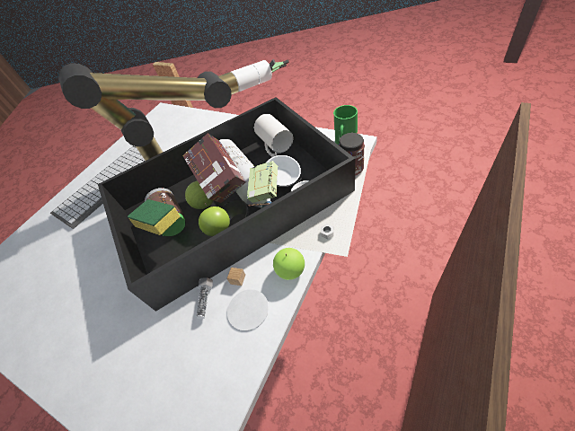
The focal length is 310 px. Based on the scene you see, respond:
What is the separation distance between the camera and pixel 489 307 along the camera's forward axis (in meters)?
0.534

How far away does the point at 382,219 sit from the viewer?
1.949 m

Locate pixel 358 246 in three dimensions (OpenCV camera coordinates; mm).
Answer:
(417, 183, 1859)

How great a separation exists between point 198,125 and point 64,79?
0.513 m

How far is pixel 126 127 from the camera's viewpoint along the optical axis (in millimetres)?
863

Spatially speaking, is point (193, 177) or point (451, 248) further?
point (451, 248)

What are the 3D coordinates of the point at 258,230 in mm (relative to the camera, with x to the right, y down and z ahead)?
(-71, 36, 763)

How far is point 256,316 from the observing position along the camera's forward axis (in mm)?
696

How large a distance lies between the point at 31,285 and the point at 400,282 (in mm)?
1549

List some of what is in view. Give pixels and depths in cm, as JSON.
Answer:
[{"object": "coaster", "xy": [248, 310], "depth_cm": 70.9}, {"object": "block", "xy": [236, 277], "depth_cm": 73.6}, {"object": "bolt", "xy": [203, 296], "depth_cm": 72.6}, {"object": "bowl", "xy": [286, 170], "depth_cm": 94.7}]

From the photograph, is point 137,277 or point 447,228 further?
point 447,228

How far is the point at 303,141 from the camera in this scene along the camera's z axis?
0.993 metres

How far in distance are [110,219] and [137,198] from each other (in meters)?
0.194

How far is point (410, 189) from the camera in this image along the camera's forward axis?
2063 mm

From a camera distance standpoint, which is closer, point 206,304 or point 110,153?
point 206,304

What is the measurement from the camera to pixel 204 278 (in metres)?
0.747

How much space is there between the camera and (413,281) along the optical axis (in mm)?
1672

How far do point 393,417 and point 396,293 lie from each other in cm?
56.2
